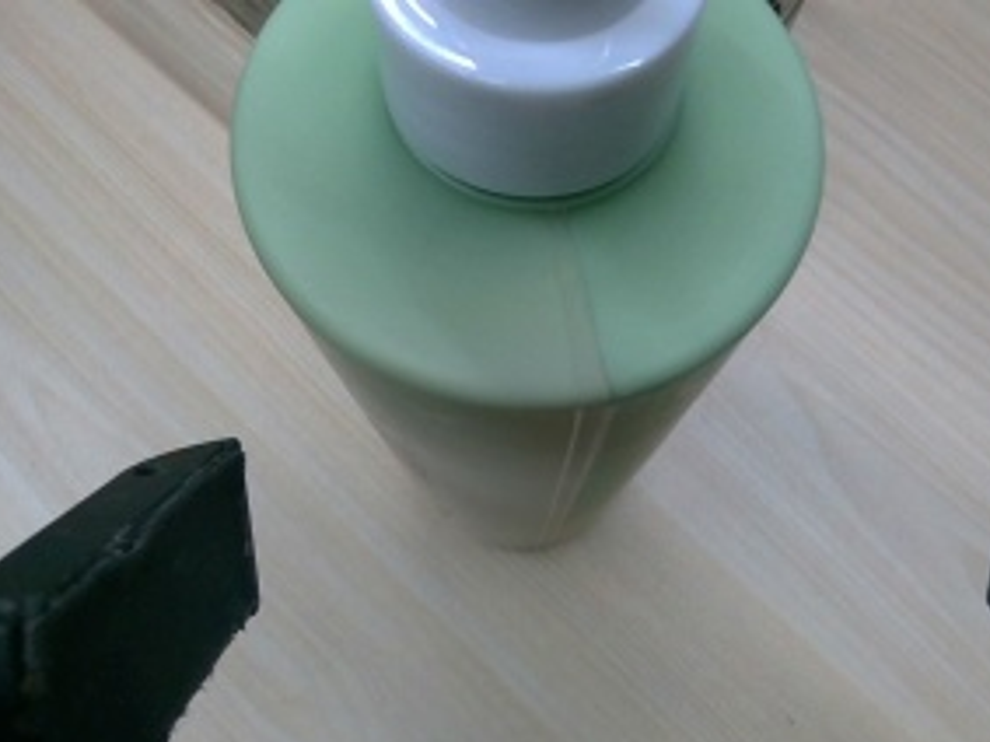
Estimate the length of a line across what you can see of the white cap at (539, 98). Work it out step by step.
Actual span ~ 3.2 cm
Opposite edges: (390, 98), (676, 98)
Span in the image = 676 - 390 = 286 px
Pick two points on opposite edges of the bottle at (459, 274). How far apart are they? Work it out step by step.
Actual span ~ 6.6 cm
Opposite edges: (271, 274), (792, 274)
Span in the image = 792 - 271 = 521 px
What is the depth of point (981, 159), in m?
0.32
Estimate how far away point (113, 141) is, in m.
0.30
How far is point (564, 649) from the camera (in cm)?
25.7
